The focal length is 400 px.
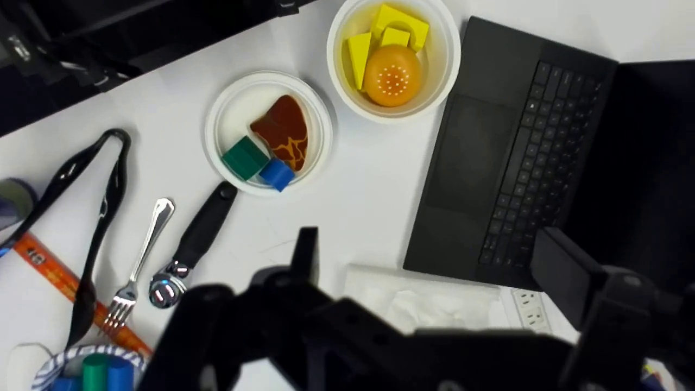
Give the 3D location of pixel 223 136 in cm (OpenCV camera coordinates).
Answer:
(-15.3, -7.4, 48.3)

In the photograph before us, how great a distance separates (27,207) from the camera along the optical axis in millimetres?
441

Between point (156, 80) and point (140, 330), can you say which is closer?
point (156, 80)

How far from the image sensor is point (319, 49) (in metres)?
0.479

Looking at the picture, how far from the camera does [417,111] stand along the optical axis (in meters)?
0.458

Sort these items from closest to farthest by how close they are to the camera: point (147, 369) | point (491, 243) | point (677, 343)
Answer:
point (147, 369), point (677, 343), point (491, 243)

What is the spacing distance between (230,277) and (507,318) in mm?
417

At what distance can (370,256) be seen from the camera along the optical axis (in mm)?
555

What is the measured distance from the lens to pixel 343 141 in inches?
20.16

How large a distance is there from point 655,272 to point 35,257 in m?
0.701

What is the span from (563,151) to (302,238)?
523 millimetres

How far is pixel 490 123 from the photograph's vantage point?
0.526m

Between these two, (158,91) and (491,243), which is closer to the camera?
(158,91)

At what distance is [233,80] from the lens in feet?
1.546

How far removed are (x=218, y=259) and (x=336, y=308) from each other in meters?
0.458

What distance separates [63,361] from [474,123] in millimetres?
593

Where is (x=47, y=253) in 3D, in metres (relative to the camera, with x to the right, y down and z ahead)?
(-0.361, 0.067, 0.477)

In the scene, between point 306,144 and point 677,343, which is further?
point 306,144

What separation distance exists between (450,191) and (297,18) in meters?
0.293

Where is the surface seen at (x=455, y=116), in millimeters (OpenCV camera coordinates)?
(137, -105, 518)

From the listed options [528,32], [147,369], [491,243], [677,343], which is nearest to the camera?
[147,369]

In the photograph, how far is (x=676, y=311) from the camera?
111mm

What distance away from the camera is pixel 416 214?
54.9 centimetres
